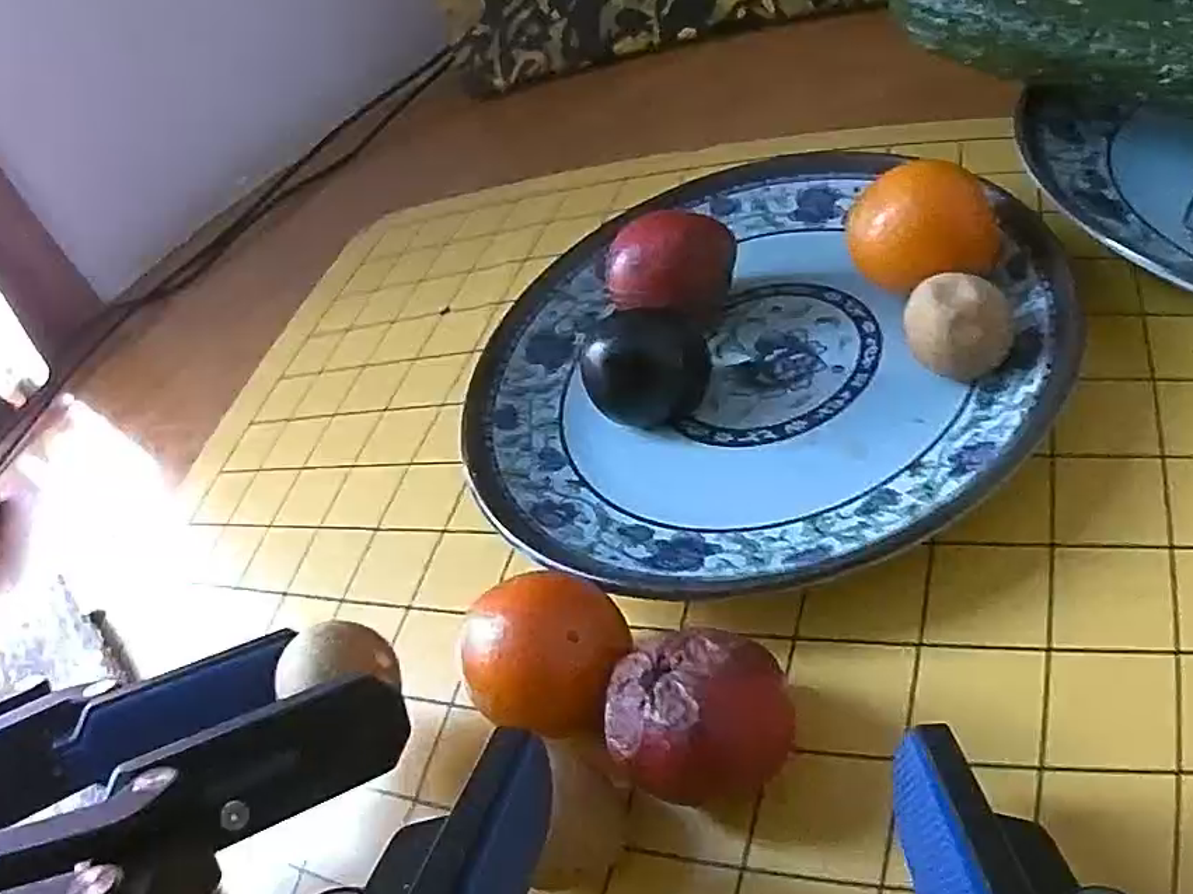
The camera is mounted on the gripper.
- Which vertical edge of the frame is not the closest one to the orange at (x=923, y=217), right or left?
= left
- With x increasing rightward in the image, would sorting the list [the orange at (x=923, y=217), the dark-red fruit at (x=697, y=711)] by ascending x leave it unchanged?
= no
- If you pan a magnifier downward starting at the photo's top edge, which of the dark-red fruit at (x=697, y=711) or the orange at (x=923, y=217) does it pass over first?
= the orange
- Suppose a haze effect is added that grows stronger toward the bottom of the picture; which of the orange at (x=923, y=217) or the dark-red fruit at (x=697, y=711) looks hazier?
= the dark-red fruit
